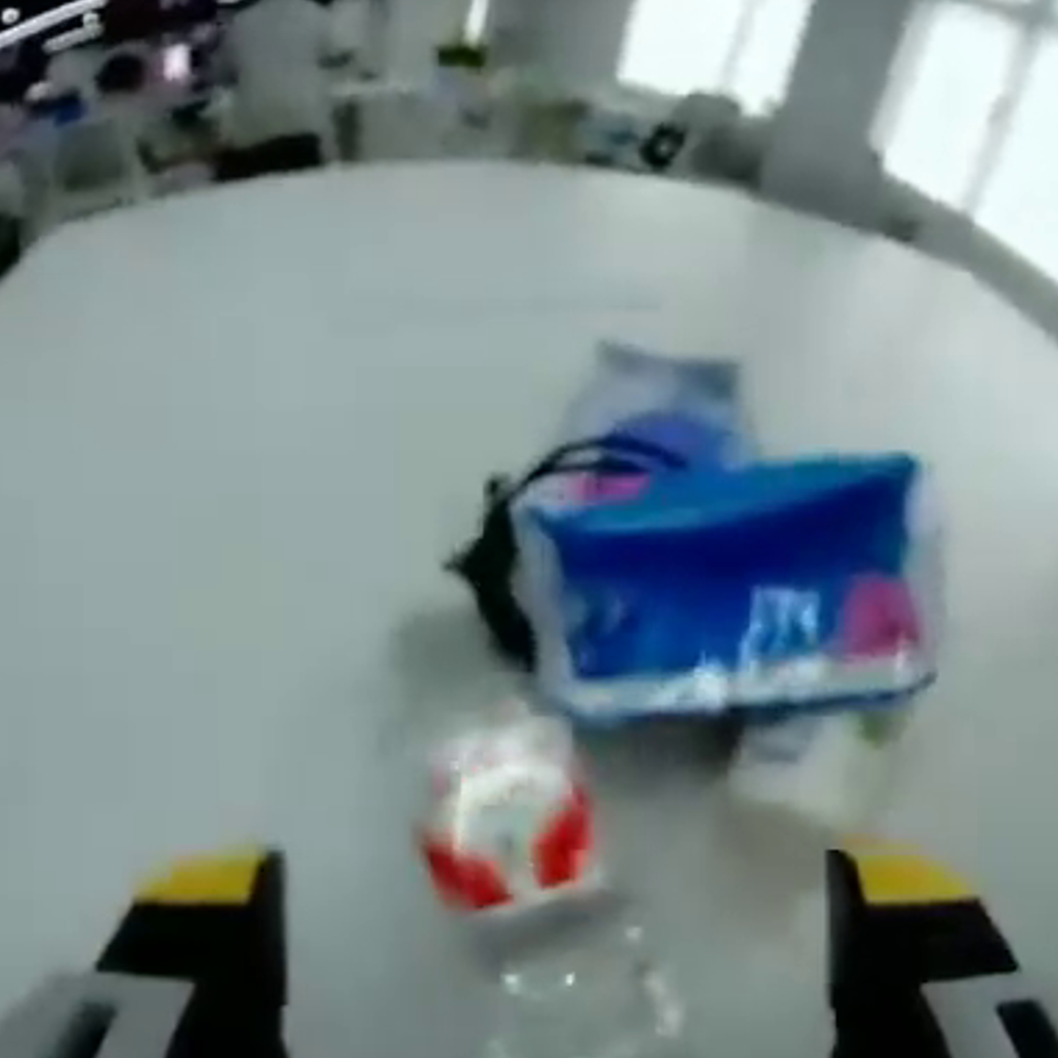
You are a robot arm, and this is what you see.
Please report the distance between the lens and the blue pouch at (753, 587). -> Around 0.184m.
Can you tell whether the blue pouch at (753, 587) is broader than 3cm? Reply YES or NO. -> YES.
